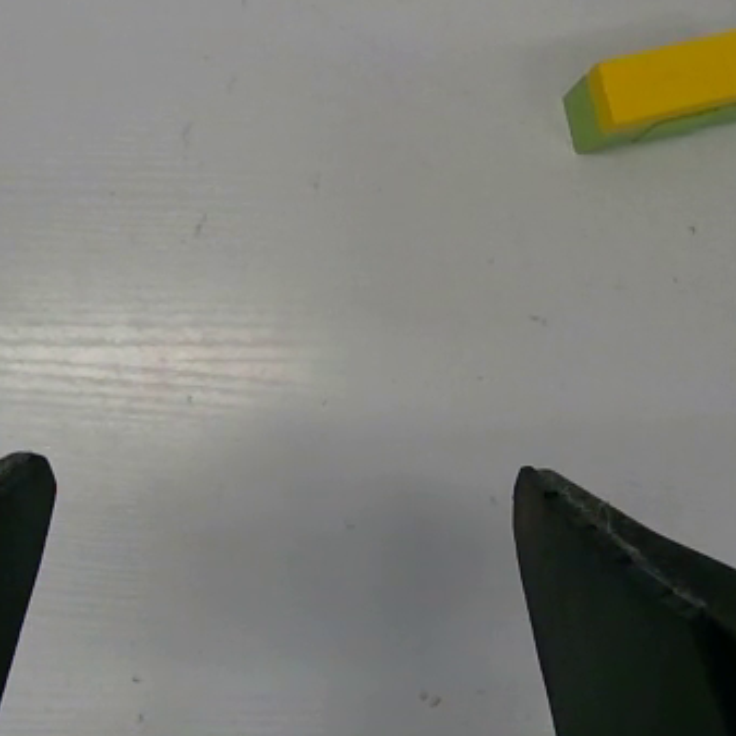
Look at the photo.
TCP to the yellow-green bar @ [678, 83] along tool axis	21.4 centimetres.
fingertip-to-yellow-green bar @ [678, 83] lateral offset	Right: 14.4 centimetres.
